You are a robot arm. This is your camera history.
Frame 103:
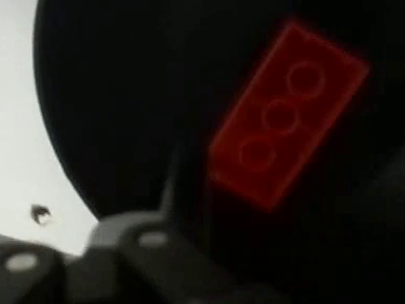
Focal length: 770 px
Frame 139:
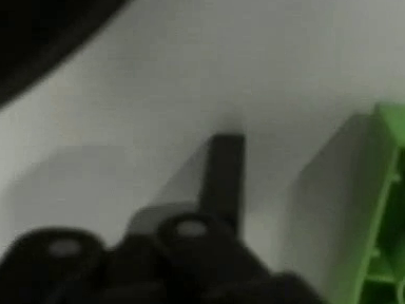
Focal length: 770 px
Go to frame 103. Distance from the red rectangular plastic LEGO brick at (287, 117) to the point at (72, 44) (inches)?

2.9 in.

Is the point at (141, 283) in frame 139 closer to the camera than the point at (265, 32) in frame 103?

Yes.

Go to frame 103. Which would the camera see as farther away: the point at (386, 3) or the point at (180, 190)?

The point at (386, 3).

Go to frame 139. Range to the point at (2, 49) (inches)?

4.4 in.

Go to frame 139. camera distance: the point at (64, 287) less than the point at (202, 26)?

Yes.

